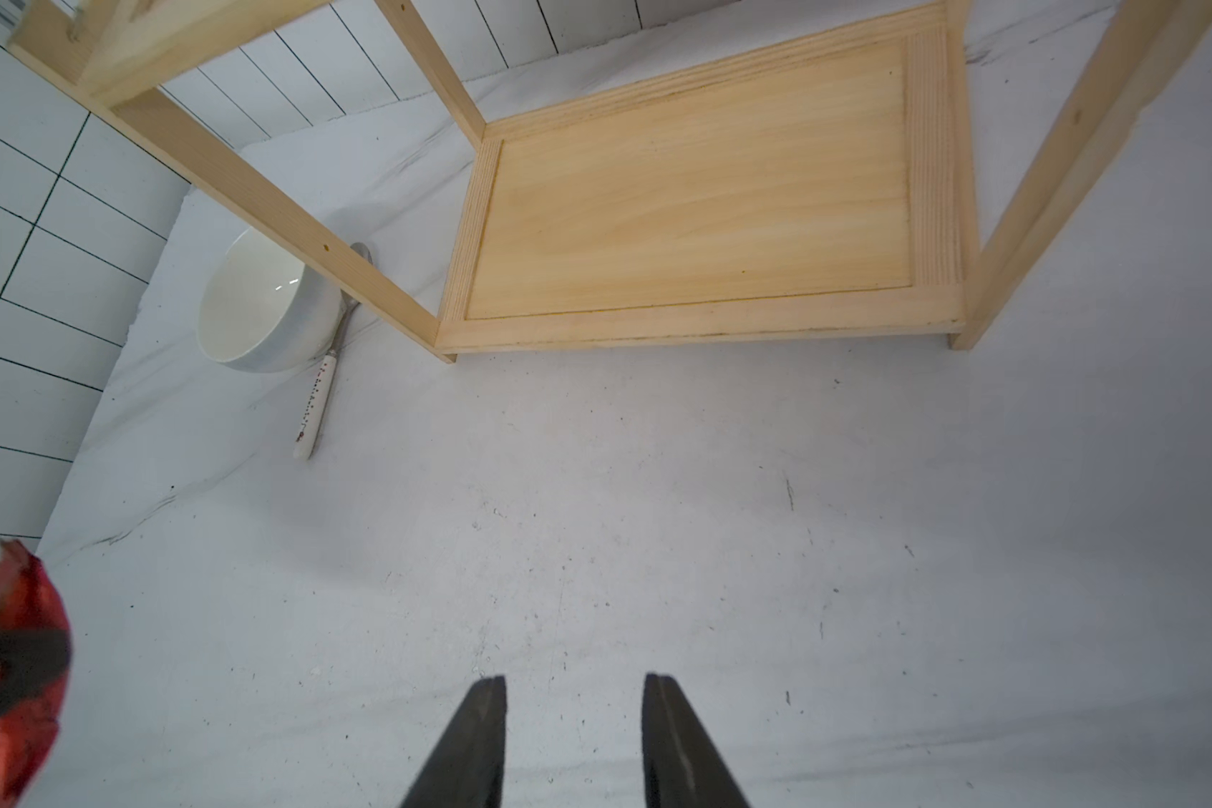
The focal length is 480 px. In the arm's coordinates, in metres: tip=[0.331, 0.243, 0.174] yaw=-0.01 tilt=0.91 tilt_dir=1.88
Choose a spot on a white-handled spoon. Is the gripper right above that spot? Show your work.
White-handled spoon: at (316, 401)
Going straight down, the gripper lands at: (698, 665)
Offset right in the picture: about -0.285 m
Offset up in the picture: about 0.173 m
Picture right, in the arm's axes = (cos(yaw), sin(yaw)) = (cos(-0.01), sin(-0.01)) = (1.000, -0.010)
Picture up, in the arm's axes = (-sin(yaw), cos(yaw)) = (0.010, 1.000)
Move = offset right * picture right + offset up * picture up = -0.285 * (1.000, -0.010) + 0.173 * (0.010, 1.000) = (-0.283, 0.176) m
Target = tip + move = (0.331, 0.243) + (-0.283, 0.176) = (0.048, 0.419) m
Distance to move = sqrt((-0.283)^2 + 0.176^2) = 0.333 m
Lined up (within 0.02 m)? 0.333 >= 0.02, so no
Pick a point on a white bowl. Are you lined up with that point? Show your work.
White bowl: at (261, 305)
Going straight down, the gripper lands at: (698, 665)
Offset right in the picture: about -0.338 m
Offset up in the picture: about 0.253 m
Picture right, in the arm's axes = (cos(yaw), sin(yaw)) = (cos(-0.01), sin(-0.01)) = (1.000, -0.010)
Picture up, in the arm's axes = (-sin(yaw), cos(yaw)) = (0.010, 1.000)
Move = offset right * picture right + offset up * picture up = -0.338 * (1.000, -0.010) + 0.253 * (0.010, 1.000) = (-0.335, 0.256) m
Target = tip + move = (0.331, 0.243) + (-0.335, 0.256) = (-0.004, 0.499) m
Distance to move = sqrt((-0.335)^2 + 0.256^2) = 0.422 m
Lined up (within 0.02 m)? 0.422 >= 0.02, so no
